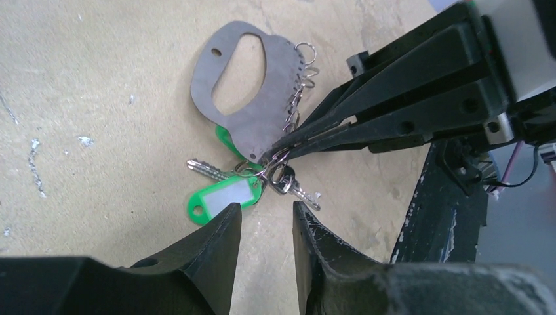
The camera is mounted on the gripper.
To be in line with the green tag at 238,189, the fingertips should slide 2.0 centimetres to the left.
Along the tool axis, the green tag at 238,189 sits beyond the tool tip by 2.7 centimetres.
